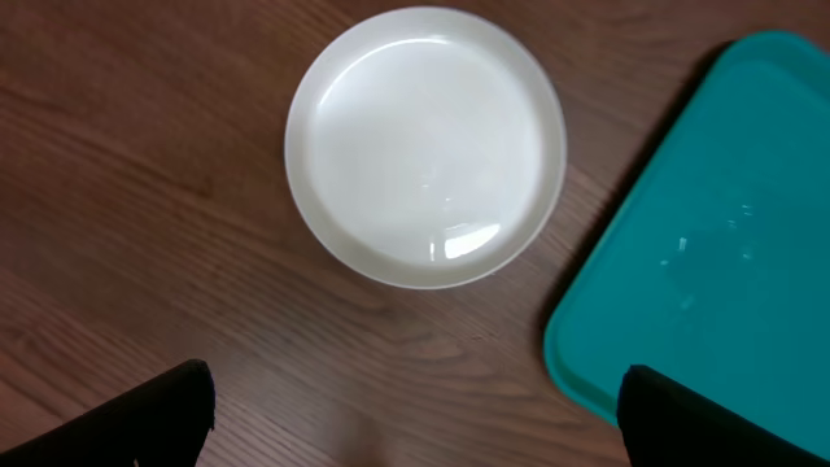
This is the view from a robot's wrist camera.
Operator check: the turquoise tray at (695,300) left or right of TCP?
Right.
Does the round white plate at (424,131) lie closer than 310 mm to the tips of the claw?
Yep.
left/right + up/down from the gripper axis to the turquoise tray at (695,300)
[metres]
Right 0.212 m, down 0.112 m.
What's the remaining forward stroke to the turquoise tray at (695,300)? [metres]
0.192 m.
